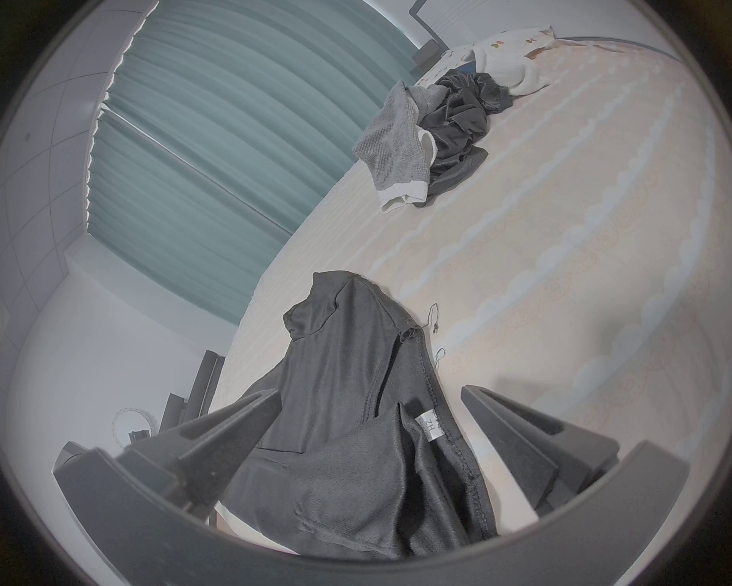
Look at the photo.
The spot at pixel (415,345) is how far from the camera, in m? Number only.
0.163

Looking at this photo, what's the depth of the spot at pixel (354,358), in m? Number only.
0.210

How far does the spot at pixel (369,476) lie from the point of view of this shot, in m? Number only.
0.122

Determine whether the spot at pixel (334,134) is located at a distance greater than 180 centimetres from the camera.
no

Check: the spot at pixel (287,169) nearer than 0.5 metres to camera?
no

